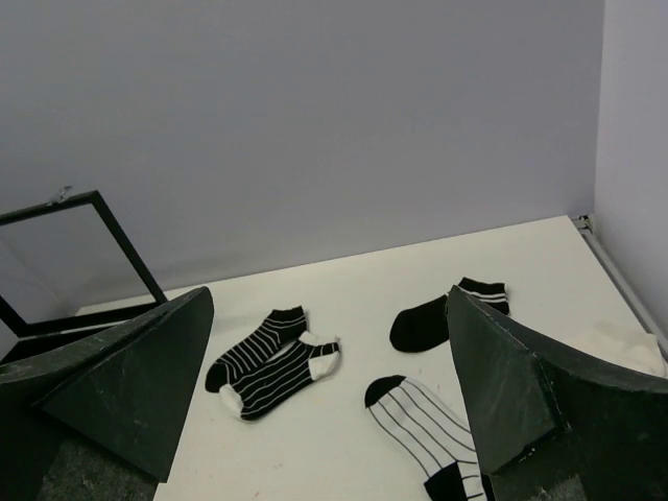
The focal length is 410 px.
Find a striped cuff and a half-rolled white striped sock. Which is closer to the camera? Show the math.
Striped cuff: pixel (493, 294), depth ≈ 62.4 cm
Half-rolled white striped sock: pixel (411, 414), depth ≈ 52.2 cm
Comparison: 52.2 < 62.4
Answer: half-rolled white striped sock
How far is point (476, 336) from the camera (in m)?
0.117
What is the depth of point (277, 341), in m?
0.688
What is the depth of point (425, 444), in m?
0.487
